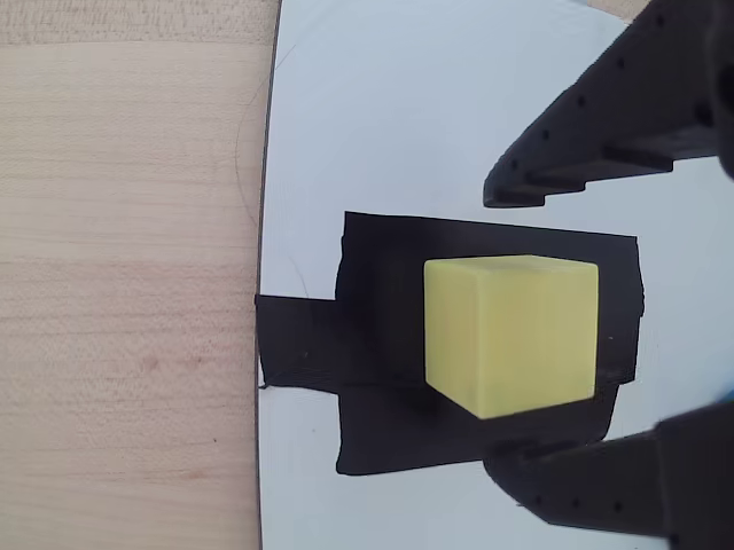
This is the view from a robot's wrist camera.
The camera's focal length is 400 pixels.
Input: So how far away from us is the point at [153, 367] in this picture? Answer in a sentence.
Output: That's 15.1 centimetres.
